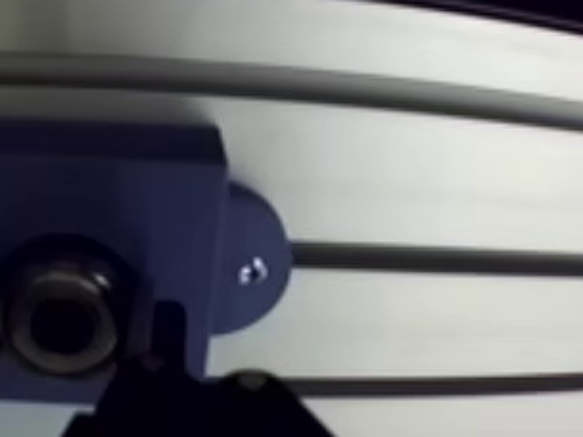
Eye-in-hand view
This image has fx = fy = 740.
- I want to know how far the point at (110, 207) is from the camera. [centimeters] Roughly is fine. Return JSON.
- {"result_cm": 17}
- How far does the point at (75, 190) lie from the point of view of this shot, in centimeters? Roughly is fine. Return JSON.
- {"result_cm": 17}
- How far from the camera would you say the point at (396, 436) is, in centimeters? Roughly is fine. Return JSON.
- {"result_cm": 25}
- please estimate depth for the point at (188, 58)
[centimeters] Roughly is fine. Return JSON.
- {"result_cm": 18}
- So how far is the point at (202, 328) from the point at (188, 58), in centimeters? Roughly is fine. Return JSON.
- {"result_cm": 7}
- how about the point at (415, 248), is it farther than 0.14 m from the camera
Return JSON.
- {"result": true}
